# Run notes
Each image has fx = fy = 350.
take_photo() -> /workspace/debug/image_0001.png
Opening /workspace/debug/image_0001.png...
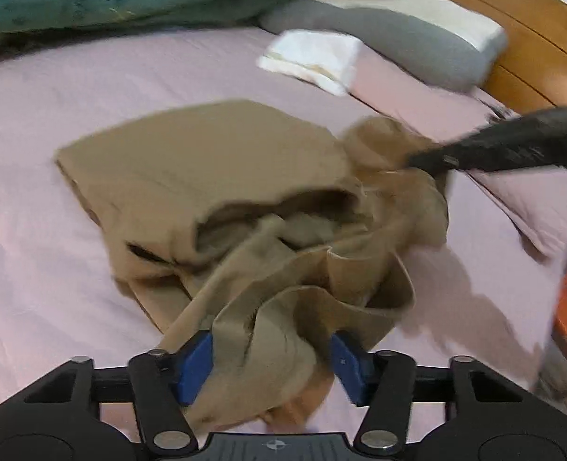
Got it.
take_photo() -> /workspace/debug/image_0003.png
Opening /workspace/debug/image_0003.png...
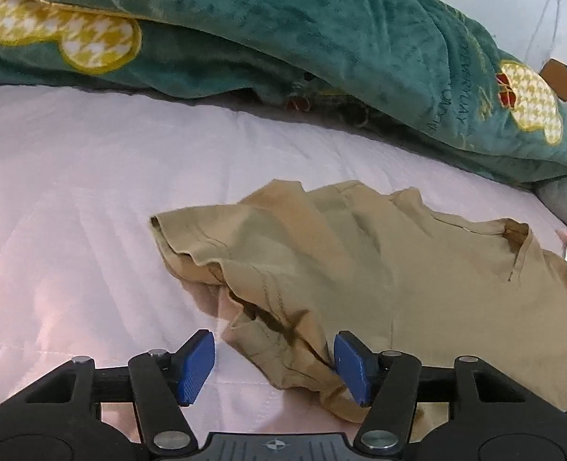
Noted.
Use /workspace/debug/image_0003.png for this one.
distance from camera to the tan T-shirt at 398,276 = 25.2 centimetres
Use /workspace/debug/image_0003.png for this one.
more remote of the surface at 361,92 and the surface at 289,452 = the surface at 361,92
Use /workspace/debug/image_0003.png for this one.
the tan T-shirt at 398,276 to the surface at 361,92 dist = 28.7 centimetres
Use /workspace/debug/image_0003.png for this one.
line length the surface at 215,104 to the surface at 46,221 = 27.9 centimetres
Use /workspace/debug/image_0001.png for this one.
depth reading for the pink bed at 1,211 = 20.0 centimetres
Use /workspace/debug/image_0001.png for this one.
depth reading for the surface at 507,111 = 63.0 centimetres
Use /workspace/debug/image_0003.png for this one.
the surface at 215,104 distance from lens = 40.7 centimetres
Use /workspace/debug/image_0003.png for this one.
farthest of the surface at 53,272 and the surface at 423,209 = the surface at 423,209
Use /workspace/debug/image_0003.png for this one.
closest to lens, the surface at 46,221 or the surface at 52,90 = the surface at 46,221
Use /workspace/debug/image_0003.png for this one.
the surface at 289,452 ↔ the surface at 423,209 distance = 34.0 centimetres
